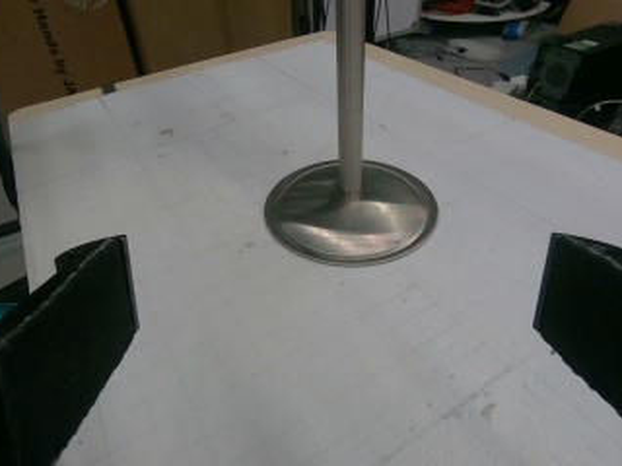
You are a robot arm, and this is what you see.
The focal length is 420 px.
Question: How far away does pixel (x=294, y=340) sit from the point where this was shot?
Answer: Depth: 0.268 m.

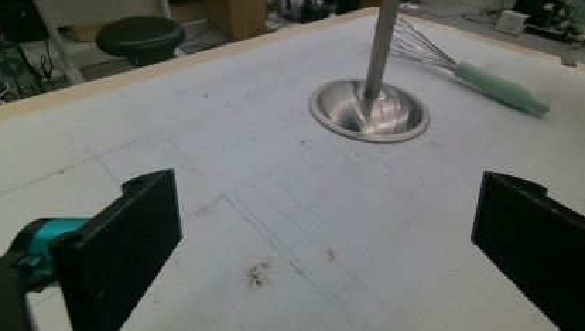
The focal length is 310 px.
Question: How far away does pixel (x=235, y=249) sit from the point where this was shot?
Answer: Depth: 0.228 m.

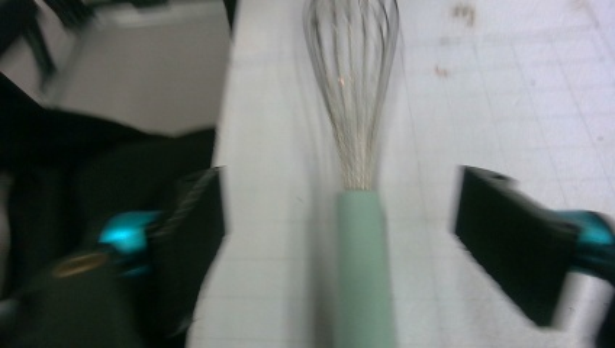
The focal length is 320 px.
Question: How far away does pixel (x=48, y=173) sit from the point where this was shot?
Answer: Depth: 0.319 m.

